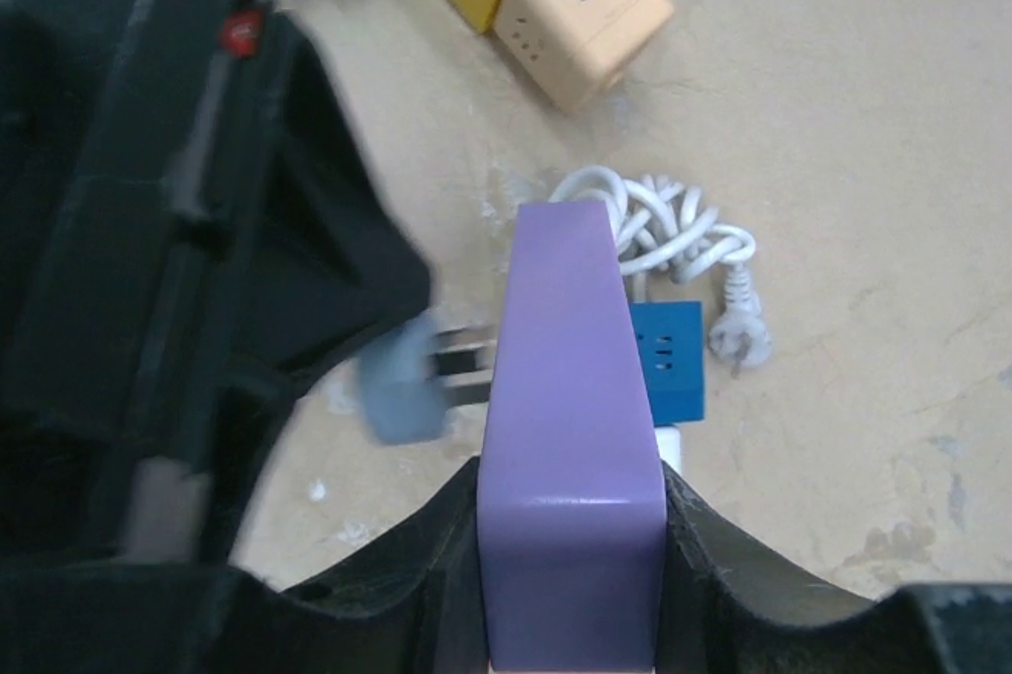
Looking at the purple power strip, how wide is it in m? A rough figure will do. 0.03
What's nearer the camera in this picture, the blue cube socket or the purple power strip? purple power strip
